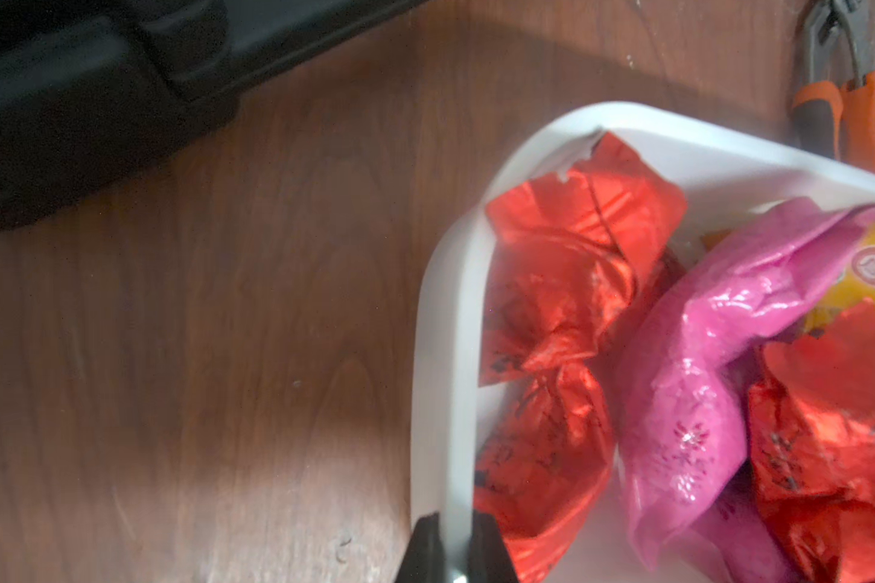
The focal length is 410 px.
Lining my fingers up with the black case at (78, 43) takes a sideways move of 6.0 cm left.
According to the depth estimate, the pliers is 22.1 cm from the camera.
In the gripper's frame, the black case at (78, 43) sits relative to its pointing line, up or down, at 9.2 cm up.
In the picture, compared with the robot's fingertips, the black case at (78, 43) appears higher.
